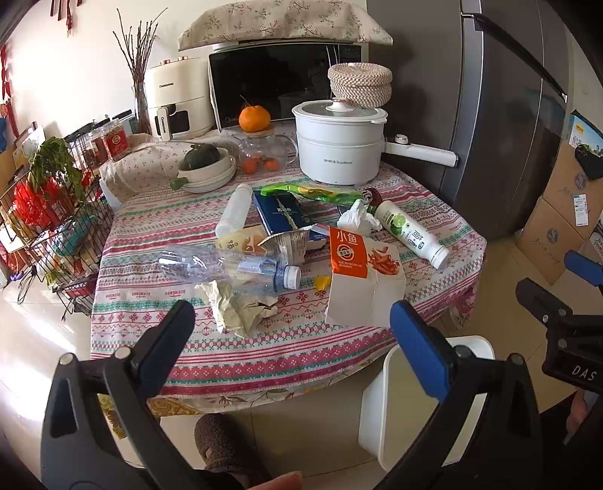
For the spot at x=399, y=202 and the spot at x=401, y=89, which is farther from the camera? Answer: the spot at x=401, y=89
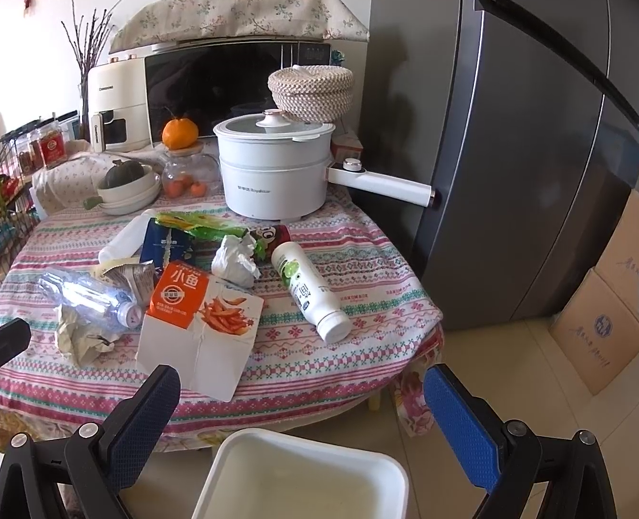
For the spot at x=352, y=242 and the spot at x=378, y=133, which is farther from the camera? Answer: the spot at x=378, y=133
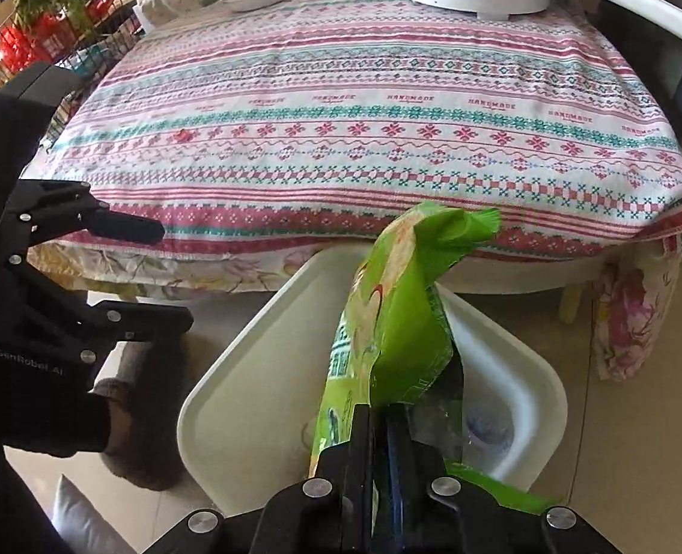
For the spot at x=569, y=309 and the spot at x=282, y=133, which is farther from the camera? Answer: the spot at x=569, y=309
